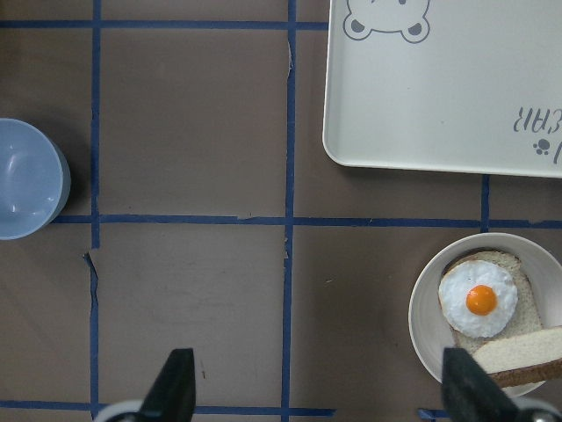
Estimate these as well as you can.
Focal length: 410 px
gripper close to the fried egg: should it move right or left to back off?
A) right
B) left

B)

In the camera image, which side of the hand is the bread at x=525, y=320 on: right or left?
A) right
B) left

A)

